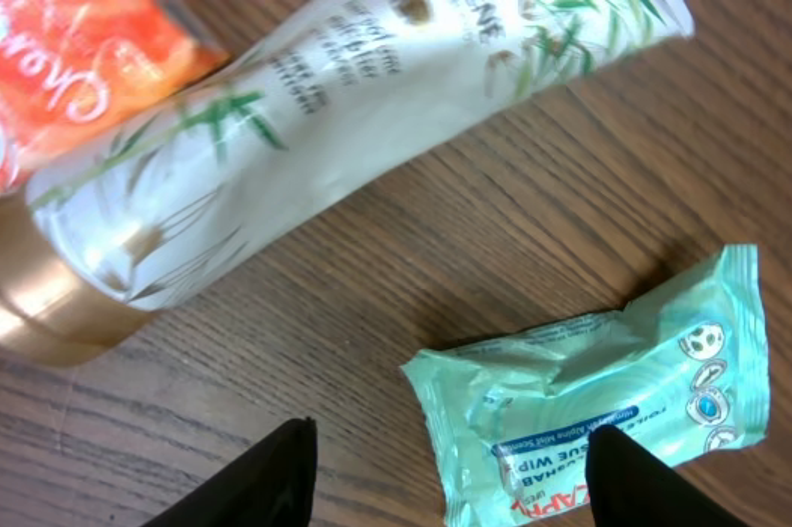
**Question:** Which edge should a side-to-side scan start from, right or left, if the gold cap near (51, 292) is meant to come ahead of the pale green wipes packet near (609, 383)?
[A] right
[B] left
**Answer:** B

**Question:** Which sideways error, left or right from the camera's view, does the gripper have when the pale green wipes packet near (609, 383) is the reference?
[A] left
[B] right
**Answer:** A

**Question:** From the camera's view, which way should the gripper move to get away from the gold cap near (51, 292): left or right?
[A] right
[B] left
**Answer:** A

